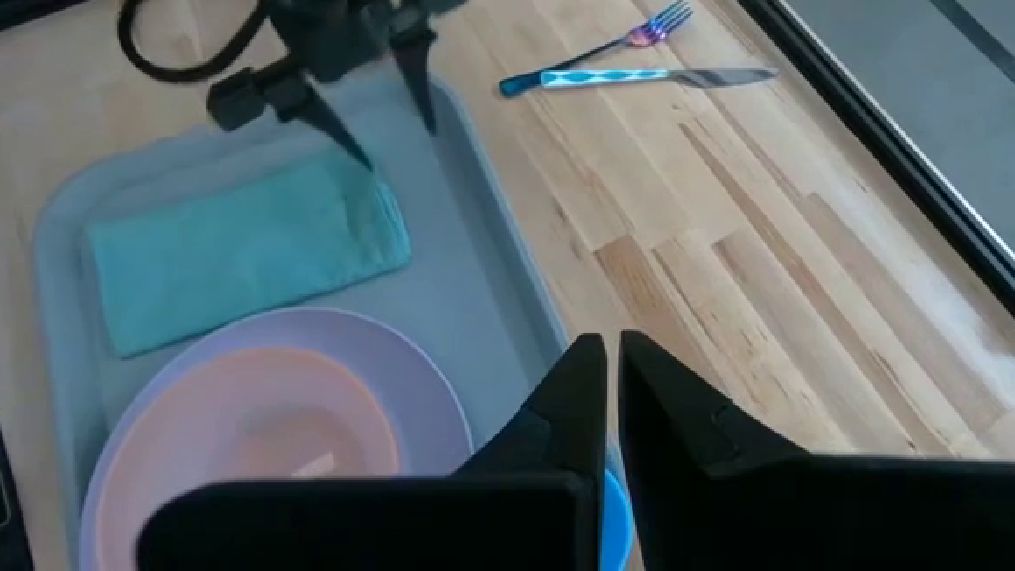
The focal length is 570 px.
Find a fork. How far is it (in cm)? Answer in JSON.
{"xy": [650, 34], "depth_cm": 55.9}
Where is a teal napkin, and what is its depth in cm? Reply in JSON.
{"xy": [230, 254], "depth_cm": 45.5}
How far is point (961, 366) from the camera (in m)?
0.45
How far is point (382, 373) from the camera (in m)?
0.42
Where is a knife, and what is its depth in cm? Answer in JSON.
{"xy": [707, 79], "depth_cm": 54.1}
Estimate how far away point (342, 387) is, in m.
0.41
